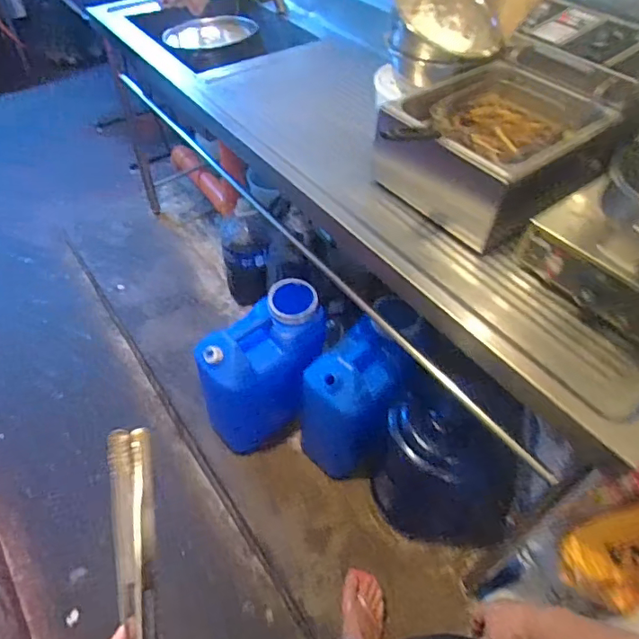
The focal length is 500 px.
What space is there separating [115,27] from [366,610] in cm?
164.1

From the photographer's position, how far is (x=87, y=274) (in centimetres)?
180.7

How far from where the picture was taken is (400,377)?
44.61 inches

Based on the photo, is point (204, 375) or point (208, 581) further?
point (208, 581)

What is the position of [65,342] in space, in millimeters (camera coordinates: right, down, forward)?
(-847, 76, 1656)

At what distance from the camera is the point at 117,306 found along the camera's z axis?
5.547 ft

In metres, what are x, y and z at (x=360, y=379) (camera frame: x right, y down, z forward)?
(0.089, 0.129, 1.100)

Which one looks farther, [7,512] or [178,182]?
[178,182]

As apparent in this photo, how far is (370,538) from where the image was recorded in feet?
4.28

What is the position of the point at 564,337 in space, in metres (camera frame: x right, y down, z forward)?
(0.354, 0.025, 0.738)

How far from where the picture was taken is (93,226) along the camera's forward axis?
77.15 inches

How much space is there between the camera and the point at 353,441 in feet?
4.25

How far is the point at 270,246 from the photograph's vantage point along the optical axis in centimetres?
146.0

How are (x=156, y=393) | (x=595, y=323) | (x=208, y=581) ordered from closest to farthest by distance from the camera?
(x=595, y=323) < (x=208, y=581) < (x=156, y=393)

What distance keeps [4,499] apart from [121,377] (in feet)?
1.45

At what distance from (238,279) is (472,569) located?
1.00 meters

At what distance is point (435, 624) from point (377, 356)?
0.64 meters

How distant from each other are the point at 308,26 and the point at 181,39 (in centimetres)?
85.5

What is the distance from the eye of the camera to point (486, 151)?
0.82 meters

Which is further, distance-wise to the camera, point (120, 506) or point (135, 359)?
point (135, 359)

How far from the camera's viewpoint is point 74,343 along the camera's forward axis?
5.402 feet

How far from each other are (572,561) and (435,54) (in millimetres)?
939

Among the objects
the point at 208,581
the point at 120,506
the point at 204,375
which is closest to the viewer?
the point at 120,506
